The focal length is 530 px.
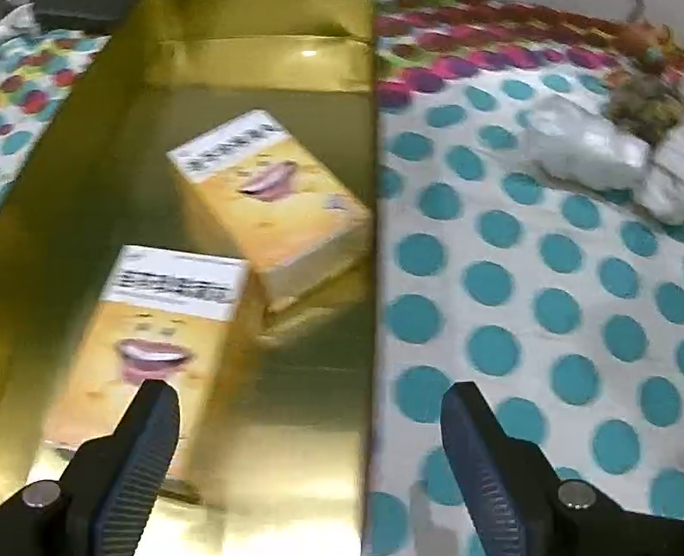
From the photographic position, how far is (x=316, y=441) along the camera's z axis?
0.625 feet

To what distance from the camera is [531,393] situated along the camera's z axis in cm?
20.4

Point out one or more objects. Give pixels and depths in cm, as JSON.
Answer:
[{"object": "gold tin", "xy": [16, 341], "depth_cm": 20.0}]

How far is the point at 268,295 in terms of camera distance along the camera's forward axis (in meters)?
0.203

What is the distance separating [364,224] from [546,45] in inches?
10.49

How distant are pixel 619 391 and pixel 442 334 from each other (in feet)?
0.275

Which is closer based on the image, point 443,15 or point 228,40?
point 228,40

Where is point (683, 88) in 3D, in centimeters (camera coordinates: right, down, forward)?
(24.9, -13.1, 30.6)

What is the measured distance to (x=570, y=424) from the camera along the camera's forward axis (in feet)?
0.641

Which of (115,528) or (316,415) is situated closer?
(115,528)

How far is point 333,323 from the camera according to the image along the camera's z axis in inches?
8.62

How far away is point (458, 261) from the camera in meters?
0.241

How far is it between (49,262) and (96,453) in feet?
0.583

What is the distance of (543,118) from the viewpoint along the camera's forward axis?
252mm

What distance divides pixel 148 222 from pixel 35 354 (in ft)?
0.280

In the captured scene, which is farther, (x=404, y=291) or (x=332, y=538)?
(x=404, y=291)

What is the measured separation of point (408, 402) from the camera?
20.2 cm

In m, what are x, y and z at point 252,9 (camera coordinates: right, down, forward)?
(-0.059, -0.181, 0.323)
